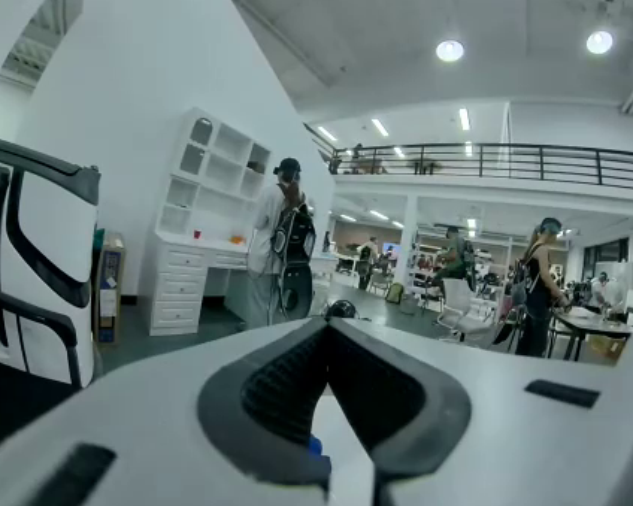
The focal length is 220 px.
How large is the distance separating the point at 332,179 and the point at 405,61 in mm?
4134

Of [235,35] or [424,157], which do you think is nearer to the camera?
[235,35]

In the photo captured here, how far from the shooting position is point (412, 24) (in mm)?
3072

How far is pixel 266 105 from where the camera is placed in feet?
7.512

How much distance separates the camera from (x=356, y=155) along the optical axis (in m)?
5.605

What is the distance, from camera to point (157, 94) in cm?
141.4

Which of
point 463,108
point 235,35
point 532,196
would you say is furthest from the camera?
point 463,108

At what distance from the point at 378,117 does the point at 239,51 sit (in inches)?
202.23

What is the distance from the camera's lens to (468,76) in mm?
3644

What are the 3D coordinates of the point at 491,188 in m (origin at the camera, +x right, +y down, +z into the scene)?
(3.418, -1.117, 3.549)

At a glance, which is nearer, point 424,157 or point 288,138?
point 288,138

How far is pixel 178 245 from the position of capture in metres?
1.505

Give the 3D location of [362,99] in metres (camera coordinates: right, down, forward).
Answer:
(1.280, -4.261, 5.255)

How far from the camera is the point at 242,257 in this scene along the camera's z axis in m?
1.991

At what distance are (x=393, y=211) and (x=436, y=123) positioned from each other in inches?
117.58

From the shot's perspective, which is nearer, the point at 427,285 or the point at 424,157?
the point at 427,285

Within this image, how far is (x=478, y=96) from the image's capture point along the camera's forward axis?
369.6cm

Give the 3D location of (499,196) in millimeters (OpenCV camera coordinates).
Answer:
(3521, -951, 3482)

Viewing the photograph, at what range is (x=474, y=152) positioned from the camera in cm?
409.6

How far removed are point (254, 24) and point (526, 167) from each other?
288.23 inches

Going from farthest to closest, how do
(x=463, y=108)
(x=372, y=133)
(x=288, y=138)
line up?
(x=372, y=133) > (x=463, y=108) > (x=288, y=138)

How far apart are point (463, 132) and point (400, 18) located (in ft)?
12.212

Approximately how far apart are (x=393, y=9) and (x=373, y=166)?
367.4cm
